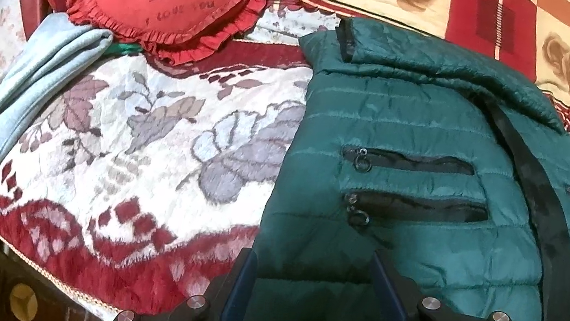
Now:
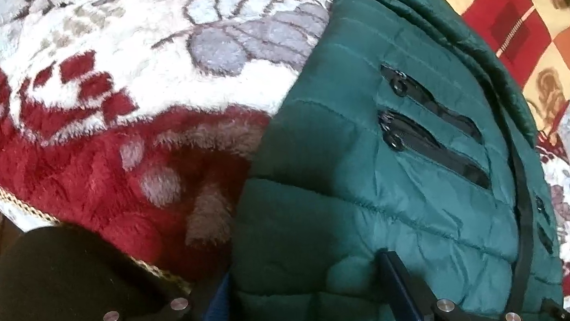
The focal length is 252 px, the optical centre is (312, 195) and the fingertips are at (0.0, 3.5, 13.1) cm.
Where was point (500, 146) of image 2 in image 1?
[498, 164]
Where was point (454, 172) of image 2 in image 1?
[430, 223]
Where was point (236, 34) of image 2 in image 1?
[231, 164]
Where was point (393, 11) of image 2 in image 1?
[363, 77]
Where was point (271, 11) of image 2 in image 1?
[256, 130]
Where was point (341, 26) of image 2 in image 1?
[306, 126]
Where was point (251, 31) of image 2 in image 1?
[242, 157]
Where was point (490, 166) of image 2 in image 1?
[485, 194]
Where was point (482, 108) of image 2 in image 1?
[470, 133]
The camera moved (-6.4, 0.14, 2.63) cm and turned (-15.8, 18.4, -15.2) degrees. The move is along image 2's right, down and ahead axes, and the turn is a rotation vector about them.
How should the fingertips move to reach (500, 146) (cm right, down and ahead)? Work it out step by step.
Match in image 1: (498, 164)
Lens distortion: too large to triangulate
Depth ≈ 18.1 cm
Right of the camera ≈ 17.4 cm
Down from the camera ≈ -4.5 cm
From the fingertips = (right, down, depth) − fingertips = (17.4, -4.5, 18.1) − (0.0, 3.5, 13.1) = (17.4, -8.0, 5.0) cm
Between the fingers? no
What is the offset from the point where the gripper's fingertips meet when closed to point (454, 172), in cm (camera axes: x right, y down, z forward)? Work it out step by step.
Match in image 1: (430, 223)
Lens distortion: too large to triangulate
Depth ≈ 14.1 cm
Right of the camera ≈ 9.1 cm
Down from the camera ≈ -1.4 cm
From the fingertips = (right, down, depth) − fingertips = (9.1, -1.4, 14.1) − (0.0, 3.5, 13.1) = (9.1, -4.9, 1.0) cm
Between the fingers? no
